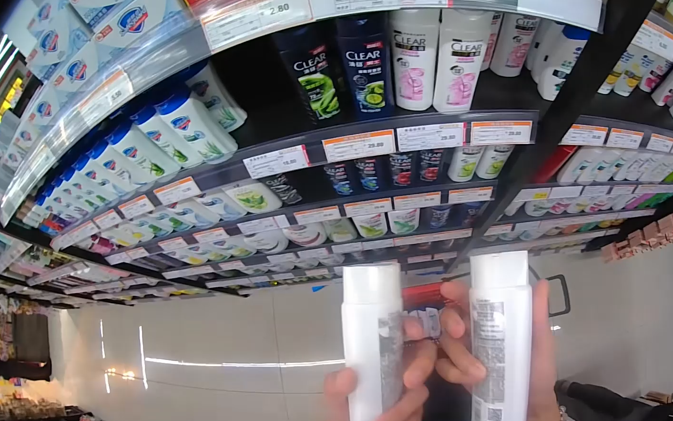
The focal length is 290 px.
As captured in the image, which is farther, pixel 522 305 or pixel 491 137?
pixel 491 137

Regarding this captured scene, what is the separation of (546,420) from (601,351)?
4.700ft

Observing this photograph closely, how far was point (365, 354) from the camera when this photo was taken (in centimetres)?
18.9

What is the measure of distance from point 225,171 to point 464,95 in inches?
13.86

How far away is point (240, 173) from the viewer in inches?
16.92

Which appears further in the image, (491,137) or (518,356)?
(491,137)

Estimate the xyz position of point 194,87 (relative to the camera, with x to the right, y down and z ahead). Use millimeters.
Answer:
(-200, -173, 346)

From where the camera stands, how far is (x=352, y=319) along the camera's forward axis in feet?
0.643

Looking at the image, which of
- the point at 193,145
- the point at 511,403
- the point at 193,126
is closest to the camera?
the point at 511,403

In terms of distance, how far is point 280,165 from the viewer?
0.419m

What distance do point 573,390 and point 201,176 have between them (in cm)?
176.0

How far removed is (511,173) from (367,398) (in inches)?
18.19

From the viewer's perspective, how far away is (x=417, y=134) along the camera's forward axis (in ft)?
1.229

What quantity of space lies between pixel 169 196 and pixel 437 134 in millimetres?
444

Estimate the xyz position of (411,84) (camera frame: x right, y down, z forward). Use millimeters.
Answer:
(86, -161, 336)

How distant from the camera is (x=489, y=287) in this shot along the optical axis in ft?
0.610

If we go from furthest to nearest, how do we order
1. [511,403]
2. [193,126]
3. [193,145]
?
[193,145], [193,126], [511,403]

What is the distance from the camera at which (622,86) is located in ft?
1.006

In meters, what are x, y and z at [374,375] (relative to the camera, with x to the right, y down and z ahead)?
(0.024, 0.118, 0.186)

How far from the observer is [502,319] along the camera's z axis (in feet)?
0.566

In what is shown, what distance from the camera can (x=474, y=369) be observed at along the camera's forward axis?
176 millimetres

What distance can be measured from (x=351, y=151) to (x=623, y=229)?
4.690ft

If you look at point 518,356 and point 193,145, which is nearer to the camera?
point 518,356
